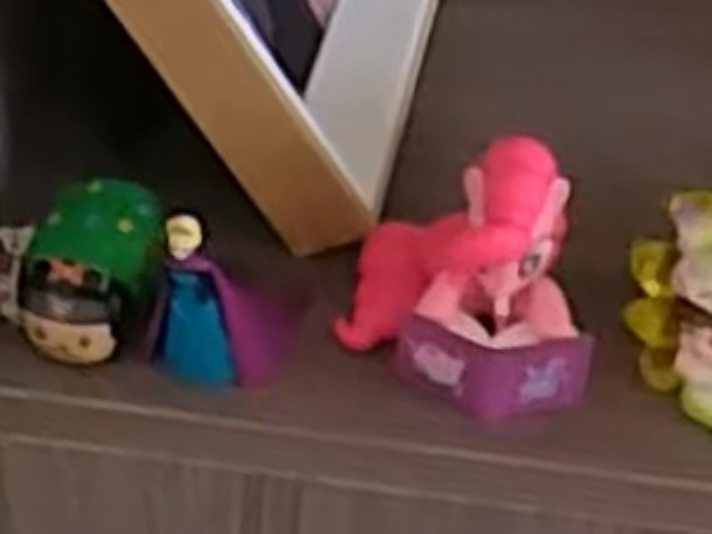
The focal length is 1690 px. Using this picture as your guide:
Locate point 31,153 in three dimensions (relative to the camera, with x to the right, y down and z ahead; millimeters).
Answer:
(-103, -36, 529)

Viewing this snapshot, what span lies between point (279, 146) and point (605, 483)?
0.426 feet

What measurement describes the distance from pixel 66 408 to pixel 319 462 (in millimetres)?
74

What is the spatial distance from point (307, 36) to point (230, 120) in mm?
75

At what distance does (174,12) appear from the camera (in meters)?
0.46

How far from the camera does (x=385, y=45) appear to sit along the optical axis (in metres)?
0.55

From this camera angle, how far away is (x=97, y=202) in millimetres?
476

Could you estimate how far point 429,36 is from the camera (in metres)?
0.57

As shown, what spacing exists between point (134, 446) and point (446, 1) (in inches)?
7.92

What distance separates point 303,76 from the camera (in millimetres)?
529

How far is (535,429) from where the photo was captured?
0.47 metres

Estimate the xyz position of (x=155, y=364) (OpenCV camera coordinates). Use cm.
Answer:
(-5.6, 2.7, 47.4)

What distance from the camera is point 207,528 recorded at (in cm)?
50.0

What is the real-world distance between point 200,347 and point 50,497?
0.08m

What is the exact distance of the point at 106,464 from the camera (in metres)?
0.49

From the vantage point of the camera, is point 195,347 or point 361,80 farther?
point 361,80

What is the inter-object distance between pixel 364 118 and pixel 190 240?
0.11 metres

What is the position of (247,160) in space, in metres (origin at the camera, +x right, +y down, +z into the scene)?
(-0.031, -0.030, 0.483)

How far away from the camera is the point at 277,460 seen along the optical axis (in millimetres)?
483
